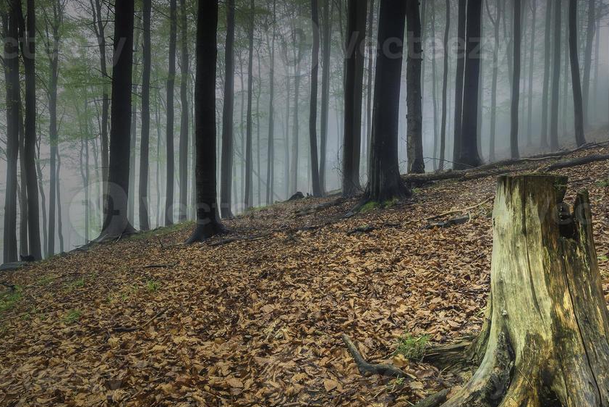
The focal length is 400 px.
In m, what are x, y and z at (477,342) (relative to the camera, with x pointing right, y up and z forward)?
(1.36, -1.10, 2.90)

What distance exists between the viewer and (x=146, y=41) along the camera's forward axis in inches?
638

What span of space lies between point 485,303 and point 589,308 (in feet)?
5.73

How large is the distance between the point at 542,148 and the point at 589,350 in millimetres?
29527

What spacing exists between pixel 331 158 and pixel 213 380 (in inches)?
2836

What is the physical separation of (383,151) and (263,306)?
5.25 m

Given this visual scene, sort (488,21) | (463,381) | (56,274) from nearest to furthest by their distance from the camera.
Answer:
(463,381) < (56,274) < (488,21)

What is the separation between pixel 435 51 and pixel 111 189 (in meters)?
26.3

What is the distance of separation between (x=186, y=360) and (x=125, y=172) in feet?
34.5

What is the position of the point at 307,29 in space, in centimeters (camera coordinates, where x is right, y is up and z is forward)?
(38, 1033, 2498)

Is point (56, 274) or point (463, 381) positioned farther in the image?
point (56, 274)

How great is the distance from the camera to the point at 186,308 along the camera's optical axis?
17.6ft

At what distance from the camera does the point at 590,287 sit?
7.81 feet

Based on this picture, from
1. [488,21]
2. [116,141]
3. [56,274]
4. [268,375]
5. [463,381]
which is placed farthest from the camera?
[488,21]

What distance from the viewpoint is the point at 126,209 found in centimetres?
1322

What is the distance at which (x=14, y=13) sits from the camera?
46.0 ft

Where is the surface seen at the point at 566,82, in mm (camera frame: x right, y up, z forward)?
(20561, 9245, 29875)

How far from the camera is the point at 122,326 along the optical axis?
5.15 meters

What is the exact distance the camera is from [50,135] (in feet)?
71.6

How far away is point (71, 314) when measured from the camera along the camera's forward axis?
5.74 meters

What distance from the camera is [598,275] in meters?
2.45

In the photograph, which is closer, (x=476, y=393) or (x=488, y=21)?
(x=476, y=393)

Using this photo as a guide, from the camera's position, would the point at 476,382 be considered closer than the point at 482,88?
Yes
